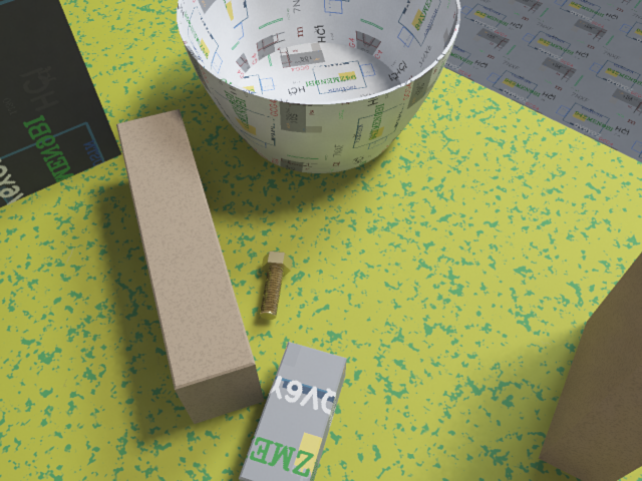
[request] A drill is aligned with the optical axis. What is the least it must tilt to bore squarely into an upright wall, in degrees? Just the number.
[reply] 57
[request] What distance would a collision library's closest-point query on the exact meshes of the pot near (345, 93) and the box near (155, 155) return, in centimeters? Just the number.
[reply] 1.7
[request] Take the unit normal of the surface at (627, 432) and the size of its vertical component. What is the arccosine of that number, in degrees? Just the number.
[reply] 90
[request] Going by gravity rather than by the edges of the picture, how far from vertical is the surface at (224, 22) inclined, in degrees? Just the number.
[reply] 16
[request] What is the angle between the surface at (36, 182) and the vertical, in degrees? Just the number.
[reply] 0
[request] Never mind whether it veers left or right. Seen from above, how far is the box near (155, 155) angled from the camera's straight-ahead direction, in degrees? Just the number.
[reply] 18
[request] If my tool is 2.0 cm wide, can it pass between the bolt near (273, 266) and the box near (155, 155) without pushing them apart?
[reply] nope
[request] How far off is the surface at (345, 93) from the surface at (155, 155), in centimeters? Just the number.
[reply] 12.5
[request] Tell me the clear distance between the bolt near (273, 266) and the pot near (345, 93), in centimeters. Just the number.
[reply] 5.1
